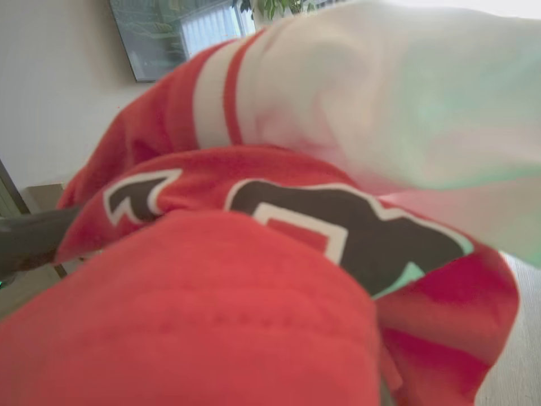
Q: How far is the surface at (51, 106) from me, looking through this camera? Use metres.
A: ~1.431 m
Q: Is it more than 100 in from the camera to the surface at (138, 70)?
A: nope
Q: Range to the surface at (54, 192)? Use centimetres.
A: ~128.1 cm
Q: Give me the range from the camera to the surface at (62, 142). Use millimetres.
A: ~1466 mm
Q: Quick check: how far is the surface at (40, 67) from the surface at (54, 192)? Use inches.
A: ~24.5 in
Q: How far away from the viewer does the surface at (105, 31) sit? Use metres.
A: ~1.608 m
